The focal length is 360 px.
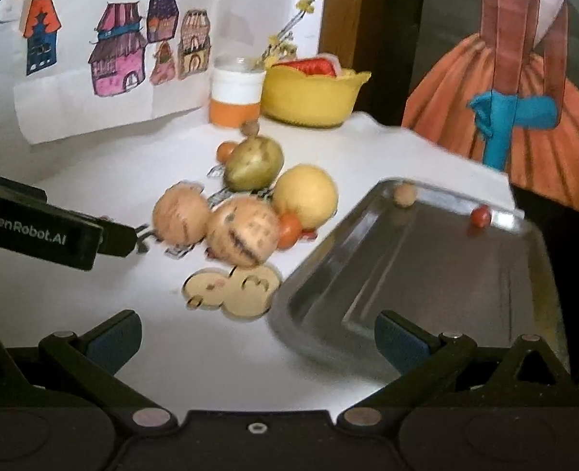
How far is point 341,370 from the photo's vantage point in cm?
19.3

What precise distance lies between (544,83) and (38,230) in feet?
3.283

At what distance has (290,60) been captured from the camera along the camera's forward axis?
0.580 m

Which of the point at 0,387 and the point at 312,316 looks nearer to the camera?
the point at 0,387

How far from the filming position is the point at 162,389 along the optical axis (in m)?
0.165

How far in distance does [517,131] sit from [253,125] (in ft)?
2.293

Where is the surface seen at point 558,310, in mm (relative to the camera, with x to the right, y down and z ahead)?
(221, 62, 228)

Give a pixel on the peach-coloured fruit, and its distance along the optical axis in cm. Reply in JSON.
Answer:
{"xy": [182, 216], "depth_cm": 25.2}

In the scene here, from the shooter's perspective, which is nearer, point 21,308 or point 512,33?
point 21,308

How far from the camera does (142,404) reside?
5.8cm

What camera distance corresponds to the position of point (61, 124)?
1.002 ft

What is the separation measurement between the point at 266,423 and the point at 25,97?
36.7cm

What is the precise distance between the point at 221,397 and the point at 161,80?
0.394 meters

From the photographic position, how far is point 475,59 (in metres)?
0.731

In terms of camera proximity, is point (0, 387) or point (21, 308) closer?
point (0, 387)

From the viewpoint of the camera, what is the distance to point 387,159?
521mm

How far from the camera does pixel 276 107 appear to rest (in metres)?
0.572

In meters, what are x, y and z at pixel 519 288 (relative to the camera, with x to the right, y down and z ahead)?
(0.207, 0.048, 0.273)
